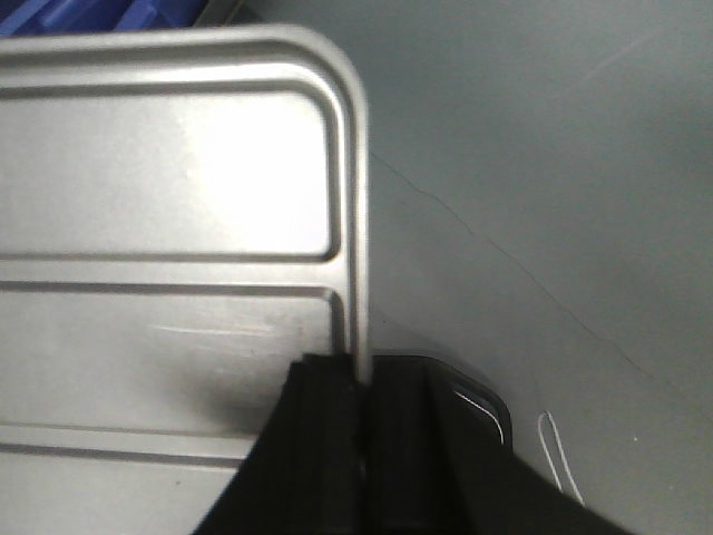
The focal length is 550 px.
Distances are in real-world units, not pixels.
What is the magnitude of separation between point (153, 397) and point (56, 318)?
27mm

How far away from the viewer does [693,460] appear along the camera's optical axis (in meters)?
0.89

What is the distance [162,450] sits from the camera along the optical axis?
0.404 feet

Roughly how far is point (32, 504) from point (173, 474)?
4.0 cm

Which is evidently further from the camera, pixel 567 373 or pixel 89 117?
pixel 567 373

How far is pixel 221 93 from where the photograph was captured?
0.11 meters

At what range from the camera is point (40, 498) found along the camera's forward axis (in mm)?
134

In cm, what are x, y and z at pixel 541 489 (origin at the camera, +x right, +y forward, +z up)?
(2.3, 7.0, -3.1)

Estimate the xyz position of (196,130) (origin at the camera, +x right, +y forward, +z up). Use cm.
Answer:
(-3.3, 11.4, 2.4)

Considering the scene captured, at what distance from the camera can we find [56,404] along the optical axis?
0.406 feet

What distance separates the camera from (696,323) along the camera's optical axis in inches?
35.51

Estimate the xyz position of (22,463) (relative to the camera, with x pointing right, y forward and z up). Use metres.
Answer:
(-0.080, 0.132, -0.052)

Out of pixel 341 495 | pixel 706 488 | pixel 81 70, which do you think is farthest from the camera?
pixel 706 488

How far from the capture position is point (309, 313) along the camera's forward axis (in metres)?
0.11

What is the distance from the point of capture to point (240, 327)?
112mm

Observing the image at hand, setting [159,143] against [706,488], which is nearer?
[159,143]

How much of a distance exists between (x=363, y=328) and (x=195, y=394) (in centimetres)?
3.9

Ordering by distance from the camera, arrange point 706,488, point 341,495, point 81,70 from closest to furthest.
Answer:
point 341,495
point 81,70
point 706,488

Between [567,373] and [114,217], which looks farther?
[567,373]

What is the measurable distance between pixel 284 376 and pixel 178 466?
3.3cm

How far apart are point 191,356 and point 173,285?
1.6 cm

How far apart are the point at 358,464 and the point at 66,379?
7.7 cm

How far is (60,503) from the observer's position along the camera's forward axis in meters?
0.13
